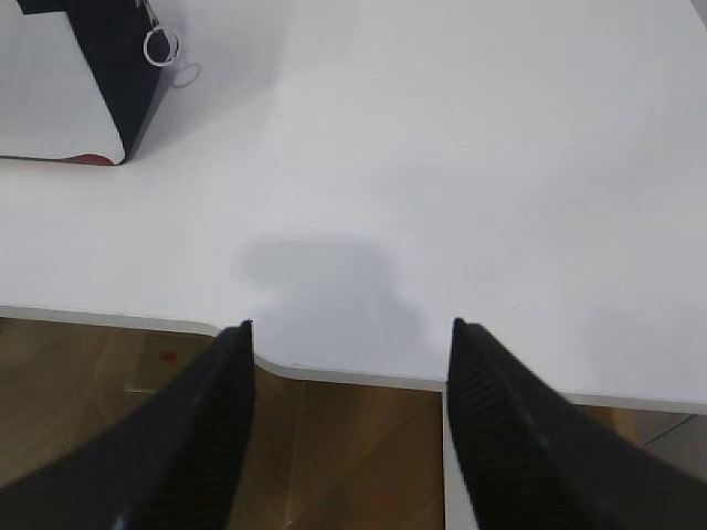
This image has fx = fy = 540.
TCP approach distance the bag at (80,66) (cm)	26.0
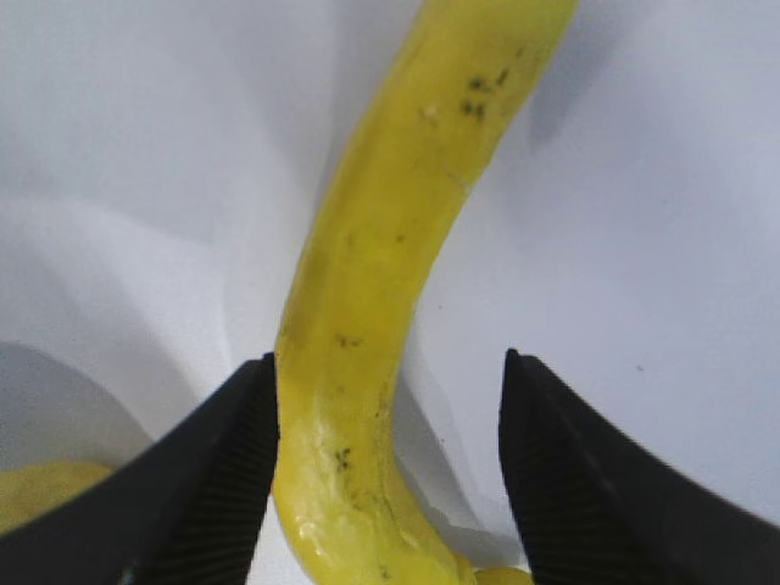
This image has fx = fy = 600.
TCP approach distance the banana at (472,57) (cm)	3.4
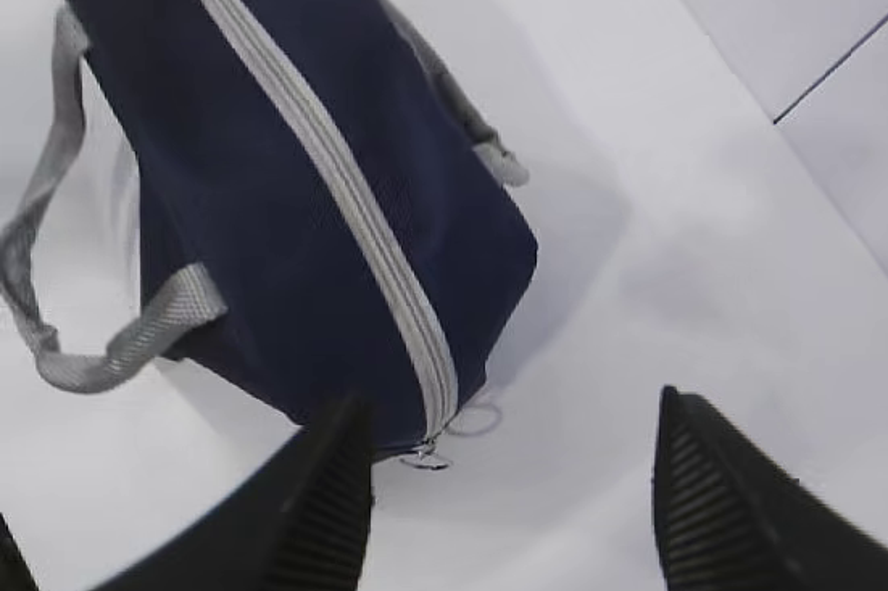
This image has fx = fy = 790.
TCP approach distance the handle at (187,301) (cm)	13.6
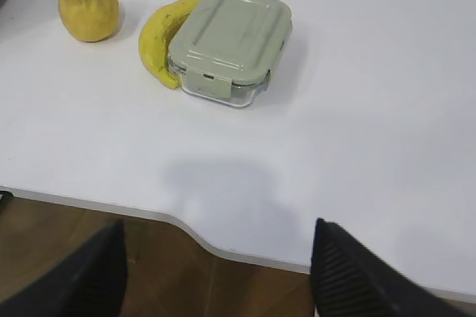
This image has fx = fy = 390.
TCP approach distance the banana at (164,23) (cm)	36.3
